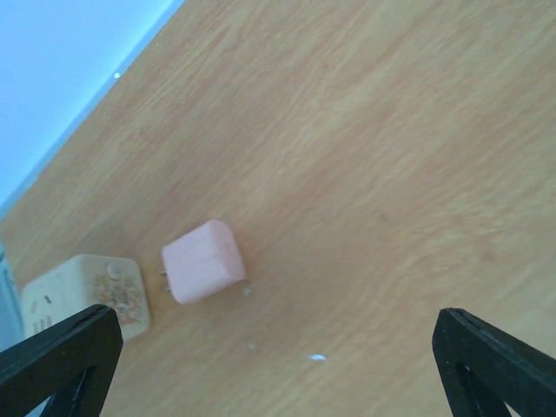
<question>How far should the jaws open to grab the cream cube socket @ (x=203, y=262)?</question>
<answer>About 49 millimeters.</answer>
<question>How far is the cream cube socket @ (x=203, y=262) from me, looking through this camera?</question>
<answer>About 212 millimeters.</answer>
<question>Along the viewing direction, how far away is the white universal outlet?</question>
<answer>About 216 millimeters.</answer>
<question>Please give distance of the white universal outlet @ (x=88, y=280) from the cream cube socket @ (x=203, y=262).</question>
<answer>About 76 millimeters.</answer>
